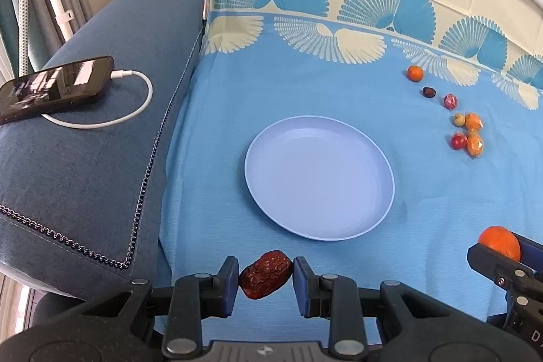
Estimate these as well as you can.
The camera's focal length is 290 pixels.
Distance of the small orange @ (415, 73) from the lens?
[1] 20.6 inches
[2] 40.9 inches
1
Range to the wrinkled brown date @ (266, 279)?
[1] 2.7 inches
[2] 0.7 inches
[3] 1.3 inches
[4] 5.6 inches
4
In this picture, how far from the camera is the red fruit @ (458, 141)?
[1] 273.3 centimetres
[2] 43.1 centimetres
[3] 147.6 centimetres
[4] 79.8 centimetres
2
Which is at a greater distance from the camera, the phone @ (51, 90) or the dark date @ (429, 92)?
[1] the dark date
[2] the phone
1
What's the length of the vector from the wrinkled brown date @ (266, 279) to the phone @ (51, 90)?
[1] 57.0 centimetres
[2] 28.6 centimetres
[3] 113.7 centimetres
2
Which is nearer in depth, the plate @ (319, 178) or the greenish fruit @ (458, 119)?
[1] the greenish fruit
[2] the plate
2
